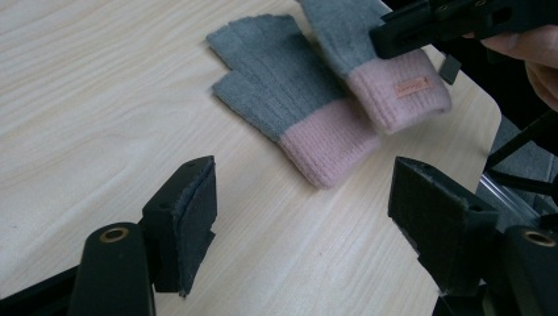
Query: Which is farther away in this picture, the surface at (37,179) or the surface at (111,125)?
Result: the surface at (111,125)
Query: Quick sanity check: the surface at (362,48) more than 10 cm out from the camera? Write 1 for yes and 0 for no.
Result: 1
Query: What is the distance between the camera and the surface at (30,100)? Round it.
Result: 18 cm
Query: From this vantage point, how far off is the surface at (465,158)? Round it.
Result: 28 cm
